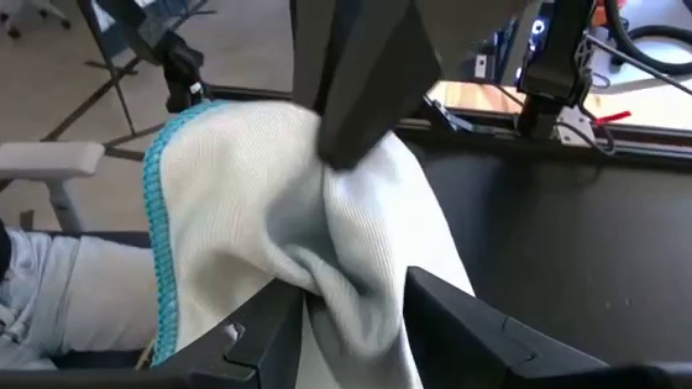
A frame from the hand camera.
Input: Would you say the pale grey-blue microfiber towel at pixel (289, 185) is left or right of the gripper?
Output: Left
